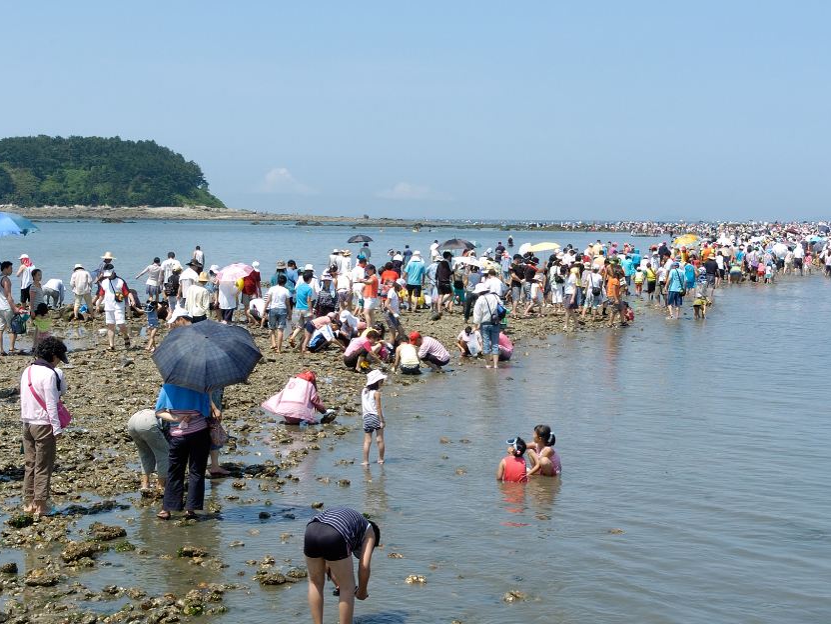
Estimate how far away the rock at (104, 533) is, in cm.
840.6
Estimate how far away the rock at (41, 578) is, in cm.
735.2
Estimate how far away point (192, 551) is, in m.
8.086
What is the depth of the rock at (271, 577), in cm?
758.2
